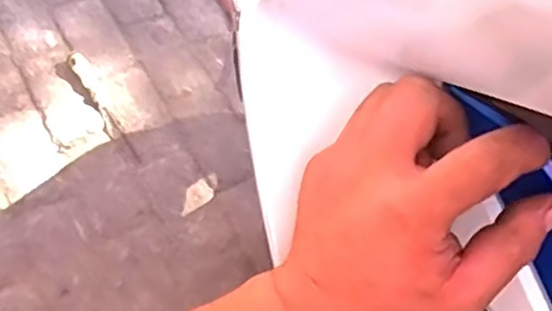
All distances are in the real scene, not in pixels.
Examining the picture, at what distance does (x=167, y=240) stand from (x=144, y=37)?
17.14 inches

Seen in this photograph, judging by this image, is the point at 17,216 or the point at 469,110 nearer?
the point at 469,110

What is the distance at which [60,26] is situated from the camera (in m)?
1.265

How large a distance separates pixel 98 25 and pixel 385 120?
1.051 metres

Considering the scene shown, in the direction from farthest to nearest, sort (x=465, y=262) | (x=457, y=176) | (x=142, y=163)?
(x=142, y=163), (x=465, y=262), (x=457, y=176)

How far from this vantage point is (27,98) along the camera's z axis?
3.790ft

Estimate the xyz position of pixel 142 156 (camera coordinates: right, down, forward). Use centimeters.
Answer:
(-22.4, 0.2, 112.2)

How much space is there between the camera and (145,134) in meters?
1.151

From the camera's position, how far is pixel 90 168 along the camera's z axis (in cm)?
110.5

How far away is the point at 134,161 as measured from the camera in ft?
3.672

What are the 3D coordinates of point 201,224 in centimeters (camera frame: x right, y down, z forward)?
(-11.7, 10.9, 106.0)

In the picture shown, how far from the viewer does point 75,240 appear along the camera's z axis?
1031mm

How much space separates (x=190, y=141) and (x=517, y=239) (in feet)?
2.815

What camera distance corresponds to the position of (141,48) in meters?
1.267

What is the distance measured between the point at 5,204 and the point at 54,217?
8.5 cm

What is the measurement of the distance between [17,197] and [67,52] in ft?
1.054

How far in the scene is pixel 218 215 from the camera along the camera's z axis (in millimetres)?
1066

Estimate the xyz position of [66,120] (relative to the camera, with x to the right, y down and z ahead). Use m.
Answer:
(-0.360, -0.060, 1.136)

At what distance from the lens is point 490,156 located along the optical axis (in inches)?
11.53

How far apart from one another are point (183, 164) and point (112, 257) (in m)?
0.195

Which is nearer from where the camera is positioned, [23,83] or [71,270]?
[71,270]

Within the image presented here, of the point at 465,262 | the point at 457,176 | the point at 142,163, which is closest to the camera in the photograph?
the point at 457,176

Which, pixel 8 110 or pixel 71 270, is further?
pixel 8 110
